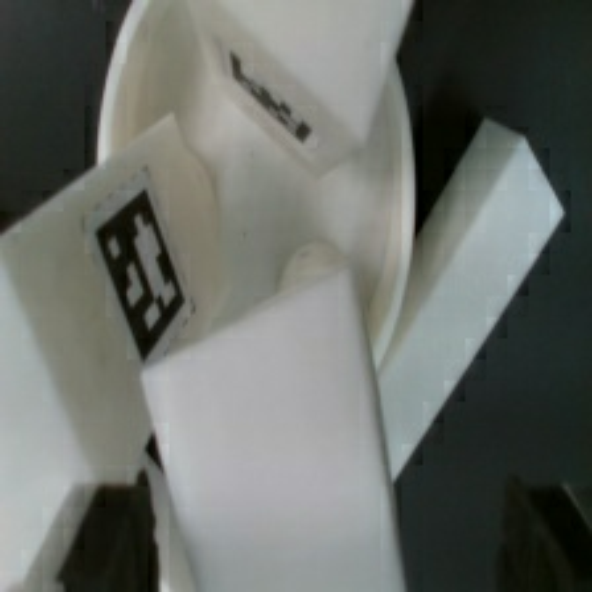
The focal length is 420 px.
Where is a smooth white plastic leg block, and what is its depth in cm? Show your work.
Location: (268, 429)
Edge pixels: (170, 480), (378, 428)
Apparent size = √((378 - 170)² + (480 - 428)²) = 214 px
Actual size ≈ 3.5 cm
Depth = focal length · actual size / apparent size = 420 · 3.5 / 214 = 6.9 cm
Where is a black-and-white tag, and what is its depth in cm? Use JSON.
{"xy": [125, 233], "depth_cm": 10.3}
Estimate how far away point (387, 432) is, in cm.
14.8
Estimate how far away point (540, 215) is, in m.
0.132
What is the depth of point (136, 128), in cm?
14.1
